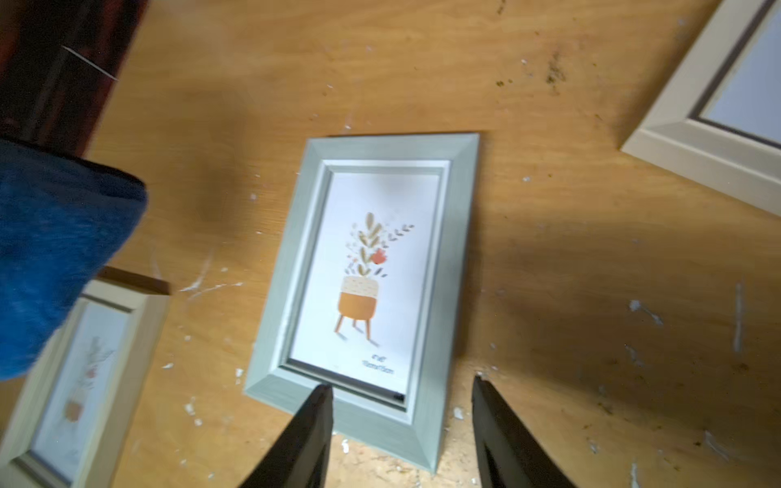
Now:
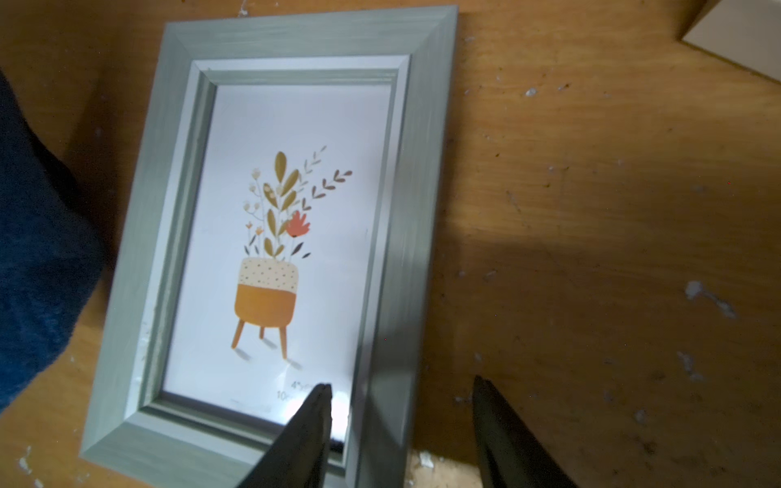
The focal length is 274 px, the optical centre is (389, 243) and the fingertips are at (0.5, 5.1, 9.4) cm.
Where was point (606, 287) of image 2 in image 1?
[577, 302]
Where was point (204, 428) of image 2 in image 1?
[318, 379]
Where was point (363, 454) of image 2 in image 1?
[417, 402]
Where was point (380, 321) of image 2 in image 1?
[429, 319]
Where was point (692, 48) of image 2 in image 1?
[627, 155]
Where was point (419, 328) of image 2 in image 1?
[454, 326]
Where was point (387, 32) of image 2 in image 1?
[437, 147]
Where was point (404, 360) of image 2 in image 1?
[444, 346]
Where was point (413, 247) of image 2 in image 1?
[451, 273]
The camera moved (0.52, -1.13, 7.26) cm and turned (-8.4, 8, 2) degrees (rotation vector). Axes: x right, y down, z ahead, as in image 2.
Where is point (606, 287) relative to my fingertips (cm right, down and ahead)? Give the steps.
In image 1: (577, 302)
Lens distortion: small
Without the rotation = (577, 302) rotated by (8.4, -8, -2) degrees = (524, 253)
Shift in x = 524 - 606 = -82 px
Pixels from centre = 524 - 389 = 135 px
Depth = (focal length · move right - pixels from centre · move ahead) / shift = (274 · 0.52 - 135 · 7.26) / (-82) = (142.48 - 980.1) / (-82) = -837.62 / (-82) = 10.2 cm
Right of the camera = (x - centre x) · depth / focal length = (606 - 389) · 10.2 / 274 = 8.1 cm
Down from the camera = (y - centre y) · depth / focal length = (287 - 243) · 10.2 / 274 = 1.6 cm
Offset = (right, down, depth) - fingertips = (8.1, 1.6, 10.2) - (0.5, 5.1, 9.4) = (7.6, -3.5, 0.8) cm
Would the fingertips close on that exact spot? no
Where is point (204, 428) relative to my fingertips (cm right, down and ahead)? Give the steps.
In image 1: (318, 379)
Lens distortion: small
Without the rotation = (318, 379) rotated by (8.4, -8, -2) degrees = (285, 340)
Shift in y = 340 - 428 = -88 px
Pixels from centre = 340 - 243 = 97 px
Depth = (focal length · move down - pixels from centre · move ahead) / shift = (274 · (-1.13) - 97 · 7.26) / (-88) = (-309.62 - 704.22) / (-88) = -1013.84 / (-88) = 11.5 cm
Right of the camera ≈ -7.8 cm
Down from the camera ≈ 7.3 cm
Offset = (right, down, depth) - fingertips = (-7.8, 7.3, 11.5) - (0.5, 5.1, 9.4) = (-8.3, 2.2, 2.1) cm
Would the fingertips close on that exact spot? no
